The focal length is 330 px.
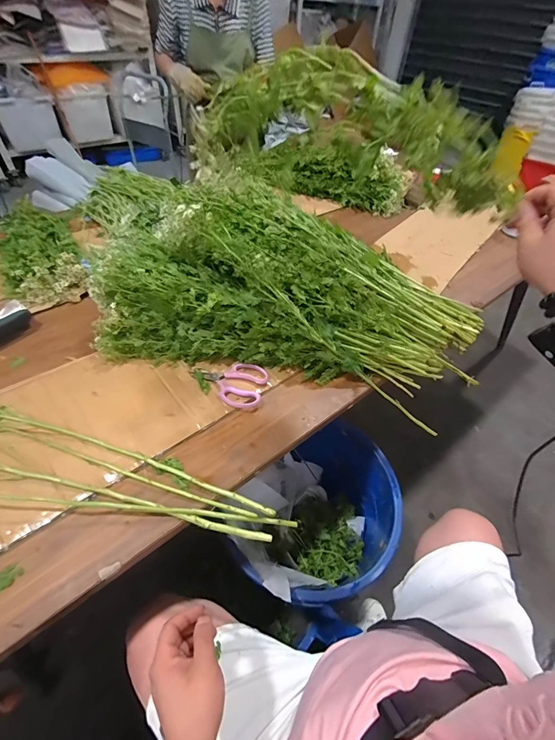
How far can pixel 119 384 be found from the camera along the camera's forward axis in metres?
0.651

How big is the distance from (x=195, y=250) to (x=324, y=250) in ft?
0.983

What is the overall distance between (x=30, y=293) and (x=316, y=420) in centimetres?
75.3

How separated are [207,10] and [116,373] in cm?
160.8

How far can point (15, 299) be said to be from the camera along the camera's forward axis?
75.7 centimetres

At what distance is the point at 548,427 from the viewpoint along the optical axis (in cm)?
161.7

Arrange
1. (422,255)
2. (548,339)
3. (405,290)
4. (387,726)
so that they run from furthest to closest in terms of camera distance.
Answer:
(422,255) → (405,290) → (548,339) → (387,726)

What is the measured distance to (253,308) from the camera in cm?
66.6

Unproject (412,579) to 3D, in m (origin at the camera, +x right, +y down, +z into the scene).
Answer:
(0.276, 0.427, 0.666)

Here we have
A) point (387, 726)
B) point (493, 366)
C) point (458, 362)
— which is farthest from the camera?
point (458, 362)

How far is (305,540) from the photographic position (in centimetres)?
90.1

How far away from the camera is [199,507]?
0.509 meters

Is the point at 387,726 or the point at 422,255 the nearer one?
the point at 387,726

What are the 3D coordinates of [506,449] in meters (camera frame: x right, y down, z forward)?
(1.068, 0.370, 1.522)

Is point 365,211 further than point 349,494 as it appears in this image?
Yes

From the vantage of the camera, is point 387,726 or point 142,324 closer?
point 387,726

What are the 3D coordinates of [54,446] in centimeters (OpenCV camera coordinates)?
(-38.1, 13.0, 55.6)

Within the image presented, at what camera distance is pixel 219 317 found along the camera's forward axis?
674 millimetres

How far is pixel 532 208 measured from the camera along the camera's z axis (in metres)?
0.398

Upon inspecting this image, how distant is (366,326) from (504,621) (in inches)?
21.72

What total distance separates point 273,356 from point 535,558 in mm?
1410

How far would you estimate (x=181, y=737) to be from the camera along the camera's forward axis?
1.065 feet

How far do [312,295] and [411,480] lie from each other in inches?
39.64
